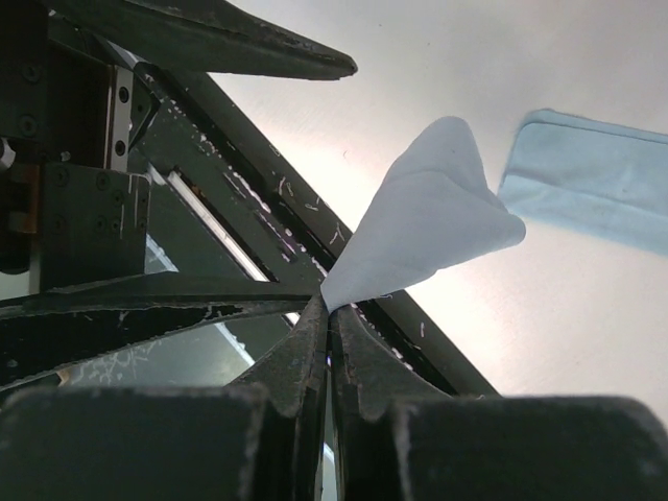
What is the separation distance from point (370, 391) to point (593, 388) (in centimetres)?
30.5

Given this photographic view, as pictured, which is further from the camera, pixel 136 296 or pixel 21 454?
pixel 136 296

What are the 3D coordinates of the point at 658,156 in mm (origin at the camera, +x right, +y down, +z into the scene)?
(193, -56, 265)

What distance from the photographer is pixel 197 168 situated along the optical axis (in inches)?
15.72

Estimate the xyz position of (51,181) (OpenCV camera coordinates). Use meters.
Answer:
(-0.085, -0.021, 0.134)

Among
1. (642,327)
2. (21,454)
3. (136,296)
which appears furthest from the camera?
(642,327)

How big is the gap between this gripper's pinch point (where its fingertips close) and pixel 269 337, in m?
0.269

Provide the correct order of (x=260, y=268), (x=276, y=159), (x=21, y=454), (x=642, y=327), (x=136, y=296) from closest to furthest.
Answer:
1. (x=21, y=454)
2. (x=136, y=296)
3. (x=642, y=327)
4. (x=276, y=159)
5. (x=260, y=268)

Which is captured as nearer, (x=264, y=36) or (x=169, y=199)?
(x=264, y=36)

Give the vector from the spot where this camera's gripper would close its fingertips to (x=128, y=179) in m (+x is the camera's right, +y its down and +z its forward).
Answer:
(-0.074, -0.044, 0.016)

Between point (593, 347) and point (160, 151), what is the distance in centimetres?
38.7

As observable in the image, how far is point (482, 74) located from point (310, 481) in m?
0.292

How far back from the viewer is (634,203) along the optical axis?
274mm

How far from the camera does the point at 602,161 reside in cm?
27.6

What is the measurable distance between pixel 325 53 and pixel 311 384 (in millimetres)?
108

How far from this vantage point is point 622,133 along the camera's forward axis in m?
0.269

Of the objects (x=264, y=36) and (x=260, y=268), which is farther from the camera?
(x=260, y=268)

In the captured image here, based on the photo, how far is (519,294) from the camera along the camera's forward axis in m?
0.317

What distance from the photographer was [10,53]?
11.8 centimetres

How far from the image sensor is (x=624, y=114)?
0.267m

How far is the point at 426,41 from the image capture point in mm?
301

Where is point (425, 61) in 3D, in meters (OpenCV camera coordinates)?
(0.062, -0.129, 0.304)

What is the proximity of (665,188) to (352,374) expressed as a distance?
27.5 cm

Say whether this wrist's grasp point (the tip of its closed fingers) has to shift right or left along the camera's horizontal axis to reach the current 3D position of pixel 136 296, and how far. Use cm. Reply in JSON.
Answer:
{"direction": "left", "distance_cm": 5.5}

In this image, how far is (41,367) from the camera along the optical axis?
4.48 inches

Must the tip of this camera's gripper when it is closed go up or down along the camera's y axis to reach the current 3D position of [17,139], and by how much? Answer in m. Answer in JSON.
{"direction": "up", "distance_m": 0.048}

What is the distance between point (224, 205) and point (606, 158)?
0.292 m
